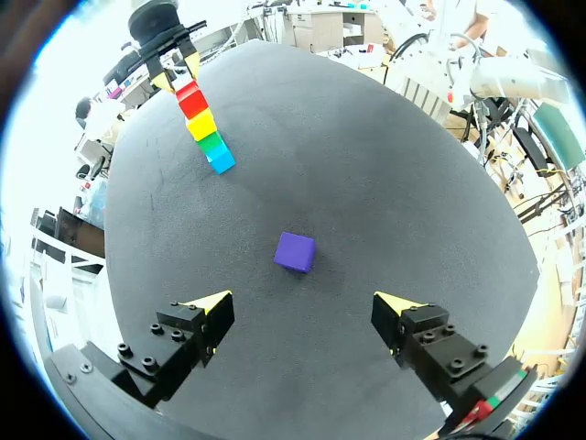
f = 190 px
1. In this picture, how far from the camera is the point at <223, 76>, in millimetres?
around 390 millimetres
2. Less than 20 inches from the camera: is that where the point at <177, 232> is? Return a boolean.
true
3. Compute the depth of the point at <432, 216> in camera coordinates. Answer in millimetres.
around 197 millimetres
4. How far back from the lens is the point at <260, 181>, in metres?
around 0.240 metres
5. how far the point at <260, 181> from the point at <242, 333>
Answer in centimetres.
around 18.4 centimetres
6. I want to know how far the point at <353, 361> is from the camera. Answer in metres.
around 0.155 metres
